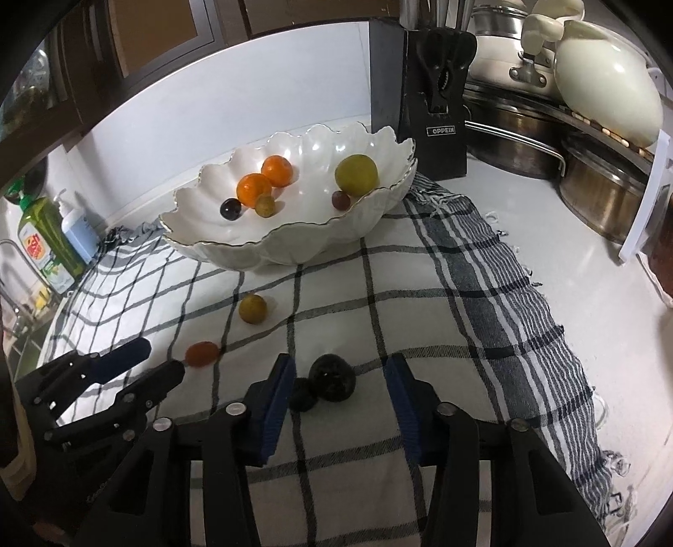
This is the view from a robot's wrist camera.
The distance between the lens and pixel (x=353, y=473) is 11.6 cm.
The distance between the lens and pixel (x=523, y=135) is 24.6 cm.
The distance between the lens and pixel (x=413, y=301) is 18.6 cm.
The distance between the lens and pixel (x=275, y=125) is 36.6 cm.
